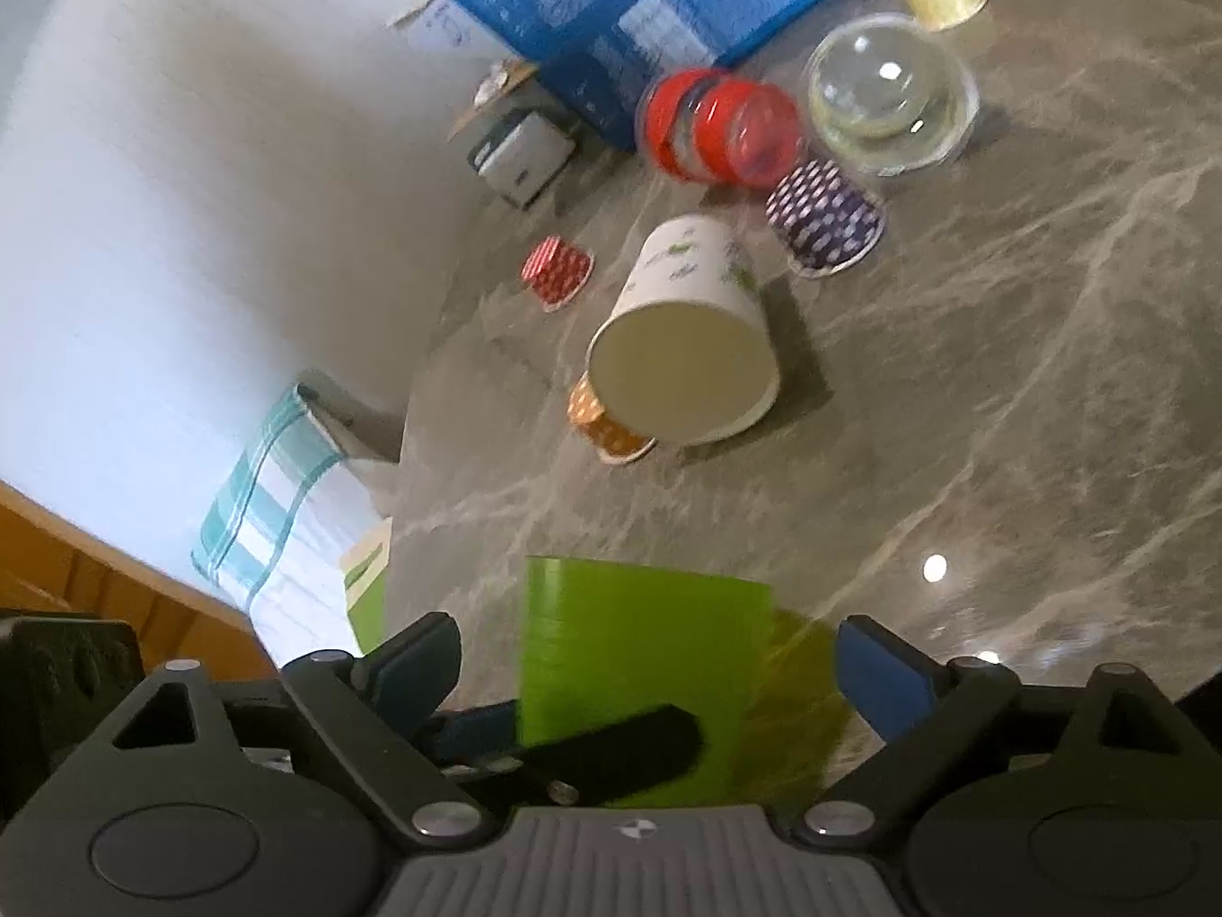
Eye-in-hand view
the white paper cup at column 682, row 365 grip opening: 66 millimetres
